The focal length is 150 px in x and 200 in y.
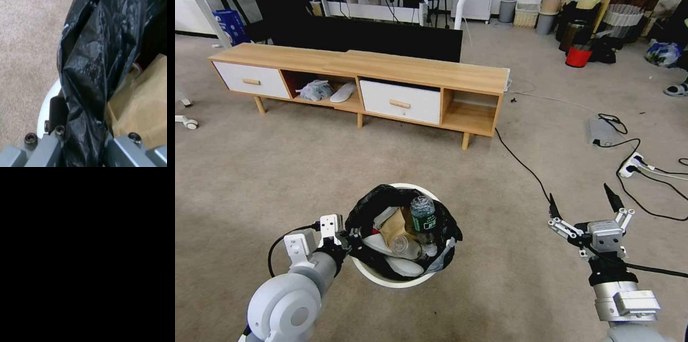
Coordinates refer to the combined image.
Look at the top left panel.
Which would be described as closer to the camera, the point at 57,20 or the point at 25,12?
the point at 25,12

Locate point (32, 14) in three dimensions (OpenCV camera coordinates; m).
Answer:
(-0.237, -0.242, 0.682)

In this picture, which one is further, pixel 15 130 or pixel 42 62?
pixel 42 62

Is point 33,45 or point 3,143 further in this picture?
point 33,45

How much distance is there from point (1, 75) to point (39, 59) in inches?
6.18

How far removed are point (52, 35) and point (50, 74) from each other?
0.537ft

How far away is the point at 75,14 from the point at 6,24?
0.591 meters

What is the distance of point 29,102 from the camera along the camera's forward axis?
49.0cm

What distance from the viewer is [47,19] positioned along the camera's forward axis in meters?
0.707

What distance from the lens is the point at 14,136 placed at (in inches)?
16.61

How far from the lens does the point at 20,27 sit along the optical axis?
621 mm

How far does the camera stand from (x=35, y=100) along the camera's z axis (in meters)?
0.502

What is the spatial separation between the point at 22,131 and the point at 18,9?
0.441 meters

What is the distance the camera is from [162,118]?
16.0cm

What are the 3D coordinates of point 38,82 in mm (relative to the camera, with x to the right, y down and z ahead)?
(-166, -3, 538)

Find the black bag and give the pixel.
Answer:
(85,76)

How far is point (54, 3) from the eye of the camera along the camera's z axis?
780 mm

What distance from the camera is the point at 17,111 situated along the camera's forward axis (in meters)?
0.459
